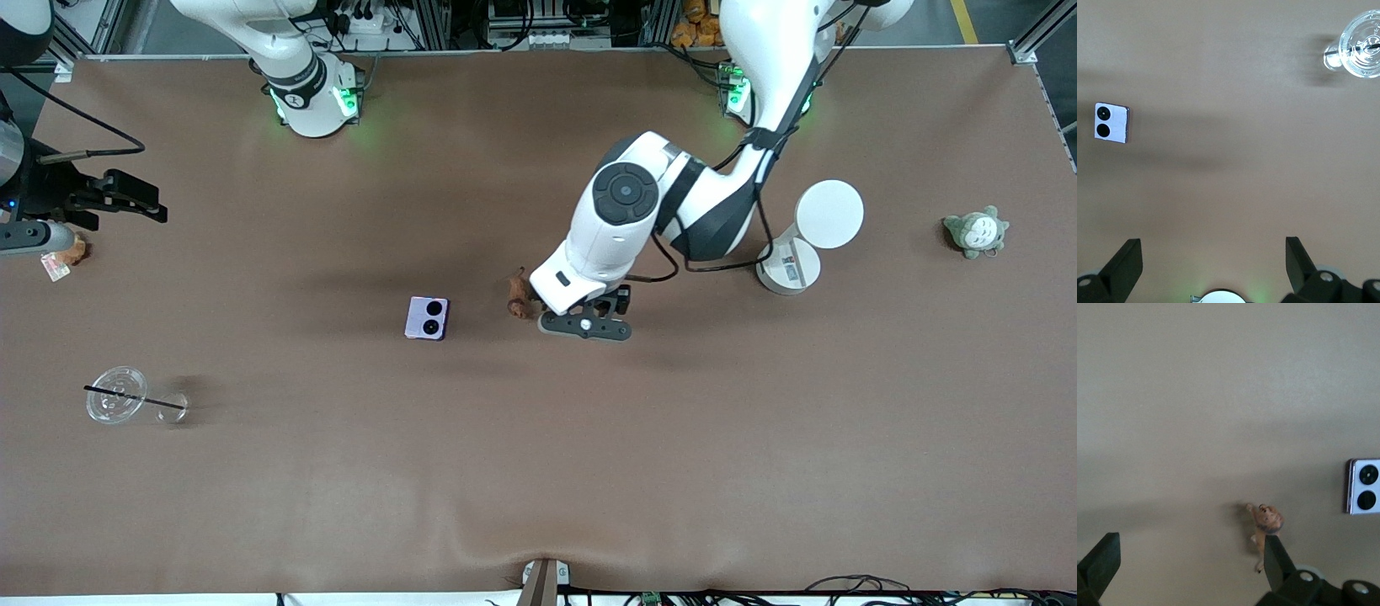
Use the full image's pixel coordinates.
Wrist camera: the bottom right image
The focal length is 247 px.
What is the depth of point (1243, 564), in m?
0.379
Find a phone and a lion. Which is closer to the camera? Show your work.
Phone: pixel (1372, 487), depth ≈ 36.4 cm
Lion: pixel (1266, 525), depth ≈ 30.0 cm
Comparison: 30.0 < 36.4
Answer: lion
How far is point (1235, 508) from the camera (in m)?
0.365
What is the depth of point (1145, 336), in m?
0.319
